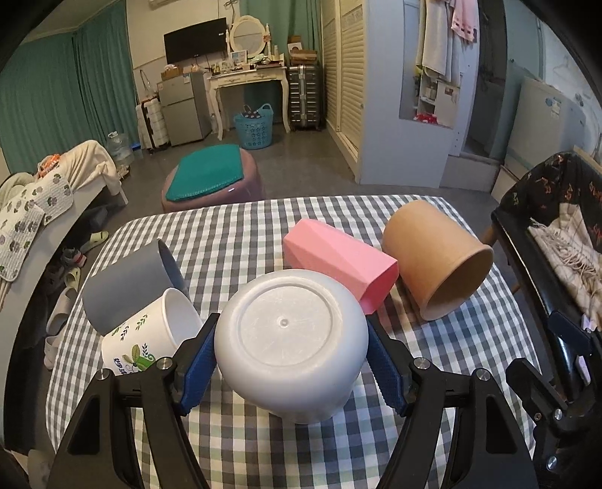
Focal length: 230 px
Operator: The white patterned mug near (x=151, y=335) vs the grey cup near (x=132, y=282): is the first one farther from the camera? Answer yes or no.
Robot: no
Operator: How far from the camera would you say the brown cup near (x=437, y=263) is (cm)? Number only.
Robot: 14.6
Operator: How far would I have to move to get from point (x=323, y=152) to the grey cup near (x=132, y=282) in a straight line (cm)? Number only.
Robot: 179.1
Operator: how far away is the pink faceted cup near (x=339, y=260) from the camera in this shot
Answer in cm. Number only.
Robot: 17.0
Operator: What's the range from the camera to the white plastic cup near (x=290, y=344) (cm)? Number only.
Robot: 8.3
